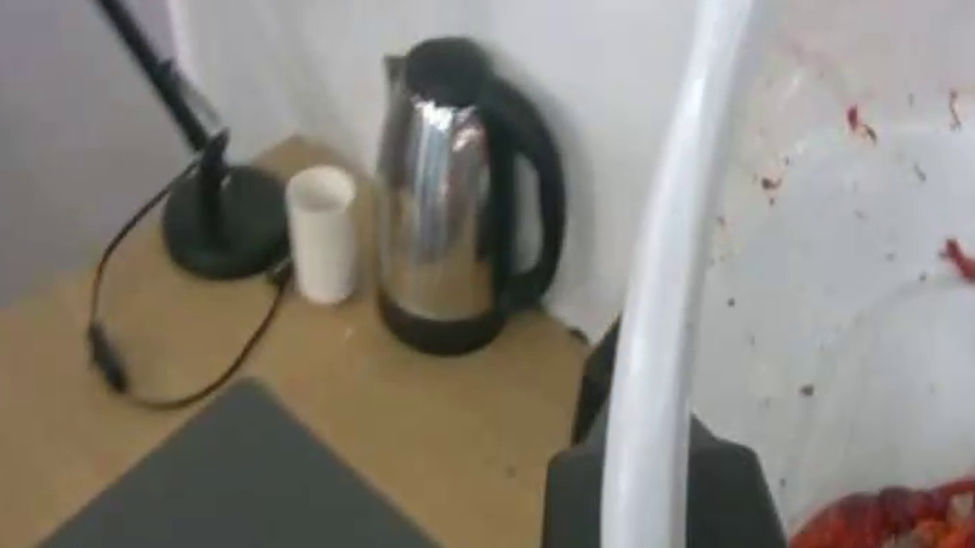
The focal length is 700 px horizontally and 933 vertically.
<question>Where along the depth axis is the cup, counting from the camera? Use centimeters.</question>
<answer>72.5 centimetres</answer>
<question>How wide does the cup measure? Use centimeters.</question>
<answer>6.9 centimetres</answer>
